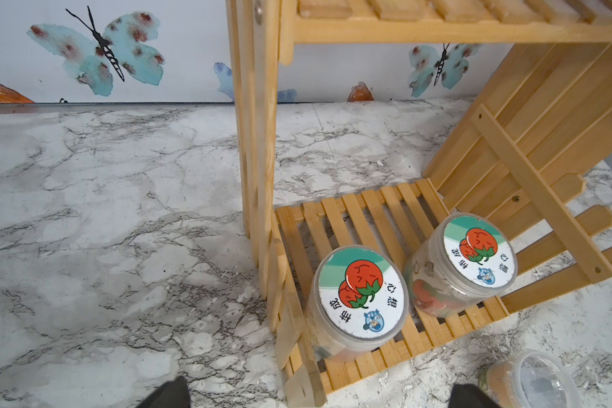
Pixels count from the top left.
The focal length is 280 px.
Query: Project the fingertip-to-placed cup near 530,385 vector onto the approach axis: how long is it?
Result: 123 millimetres.
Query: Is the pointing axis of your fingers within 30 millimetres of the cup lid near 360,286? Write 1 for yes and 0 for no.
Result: 0
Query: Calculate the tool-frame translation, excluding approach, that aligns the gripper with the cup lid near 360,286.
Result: 36 millimetres right; 55 millimetres down.
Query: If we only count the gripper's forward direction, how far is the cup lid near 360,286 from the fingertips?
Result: 132 millimetres.
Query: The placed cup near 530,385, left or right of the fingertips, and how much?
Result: 210 millimetres right.
